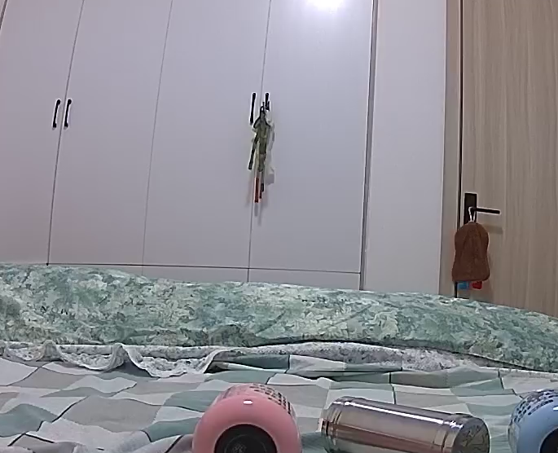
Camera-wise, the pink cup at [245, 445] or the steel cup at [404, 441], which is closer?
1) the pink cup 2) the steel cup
1
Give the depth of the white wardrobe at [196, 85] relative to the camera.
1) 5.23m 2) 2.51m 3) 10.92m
2
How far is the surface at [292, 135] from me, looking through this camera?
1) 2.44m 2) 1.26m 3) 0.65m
1
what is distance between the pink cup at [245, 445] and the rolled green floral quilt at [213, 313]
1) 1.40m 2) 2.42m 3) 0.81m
3
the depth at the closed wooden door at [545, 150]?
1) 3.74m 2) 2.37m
2
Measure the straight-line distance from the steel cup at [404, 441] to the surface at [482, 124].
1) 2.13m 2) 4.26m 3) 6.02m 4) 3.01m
1
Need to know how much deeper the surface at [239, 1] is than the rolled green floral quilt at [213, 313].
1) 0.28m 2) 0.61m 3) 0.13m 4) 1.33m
4
